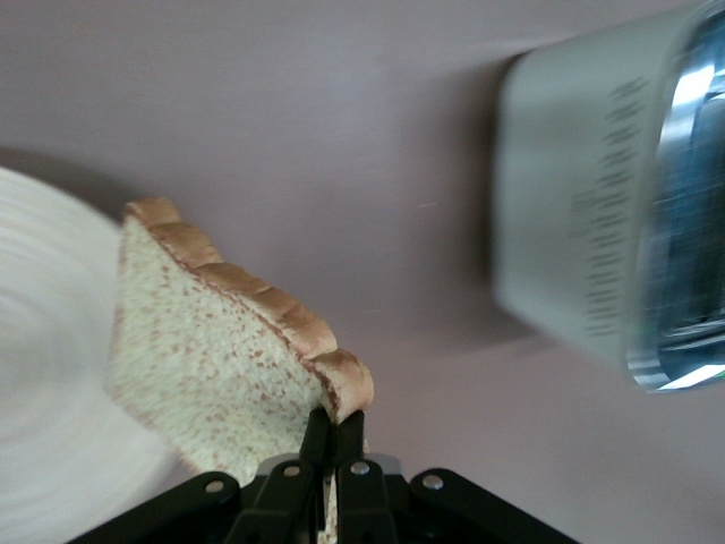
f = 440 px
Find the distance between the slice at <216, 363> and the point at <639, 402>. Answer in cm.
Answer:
About 59.7 cm, straight-line.
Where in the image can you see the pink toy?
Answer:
I don't see a pink toy.
